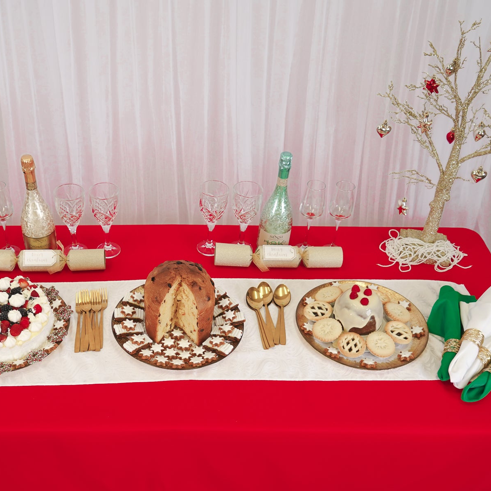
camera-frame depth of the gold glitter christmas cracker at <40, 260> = 1.88 m
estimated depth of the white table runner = 1.60 m
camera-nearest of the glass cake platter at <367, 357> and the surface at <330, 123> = The glass cake platter at <367, 357>
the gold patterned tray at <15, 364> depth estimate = 1.57 m
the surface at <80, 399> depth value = 1.53 m
